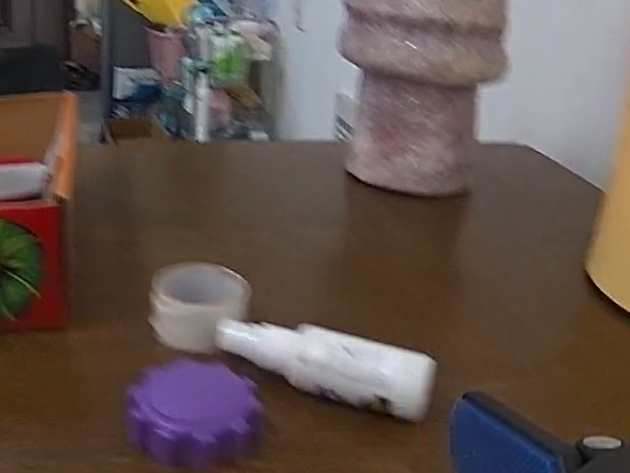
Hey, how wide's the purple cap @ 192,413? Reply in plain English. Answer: Edge to edge, the purple cap @ 192,413 spans 5.5 cm.
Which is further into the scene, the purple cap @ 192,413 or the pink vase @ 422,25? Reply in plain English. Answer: Checking the purple cap @ 192,413 against the pink vase @ 422,25, the farther from the camera turns out to be the pink vase.
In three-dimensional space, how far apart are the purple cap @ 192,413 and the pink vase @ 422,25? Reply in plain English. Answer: The distance from the purple cap @ 192,413 to the pink vase @ 422,25 is 34.2 cm.
